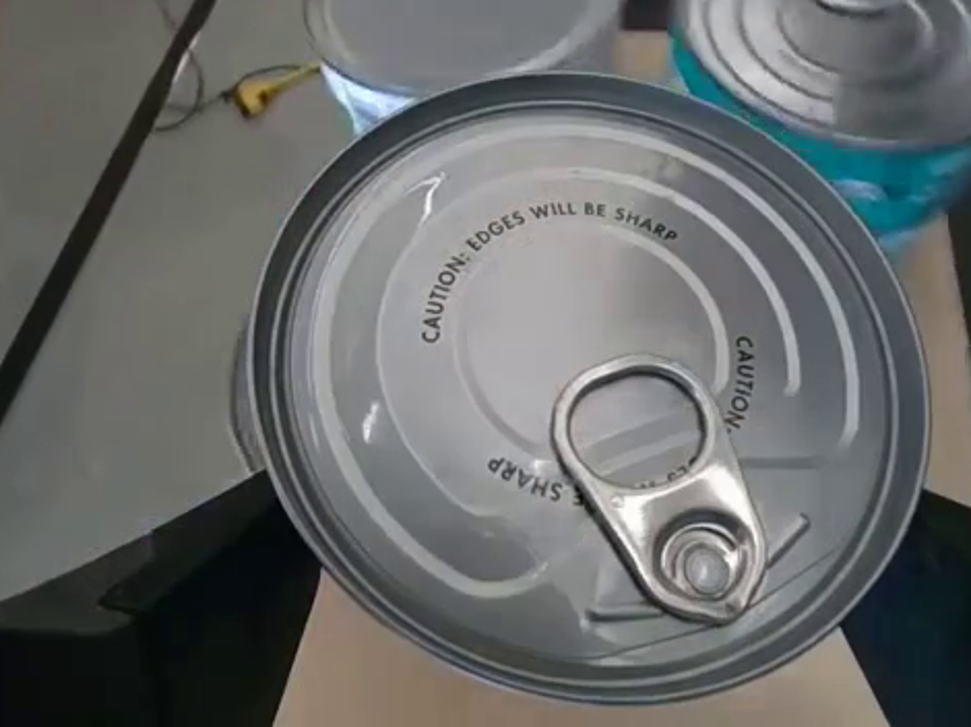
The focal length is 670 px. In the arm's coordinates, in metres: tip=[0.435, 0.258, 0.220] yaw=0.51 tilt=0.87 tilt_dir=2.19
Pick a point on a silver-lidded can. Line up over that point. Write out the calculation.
Silver-lidded can: pixel (596, 376)
Going straight down, the gripper lands at: (569, 477)
Gap right in the image ≈ 0.005 m
Gap up in the image ≈ 0.001 m
Image right, in the arm's axes = (cos(yaw), sin(yaw)) = (cos(0.51), sin(0.51)) = (0.873, 0.488)
Image up, in the arm's axes = (-sin(yaw), cos(yaw)) = (-0.488, 0.873)
Move = gap right × image right + gap up × image up = 0.005 × (0.873, 0.488) + 0.001 × (-0.488, 0.873) = (0.004, 0.003) m
New position = tip + move = (0.435, 0.258) + (0.004, 0.003) = (0.439, 0.261) m
Distance to move = √(0.004² + 0.003²) = 0.005 m
Lined up already (within 0.02 m)? 0.005 < 0.02, so yes
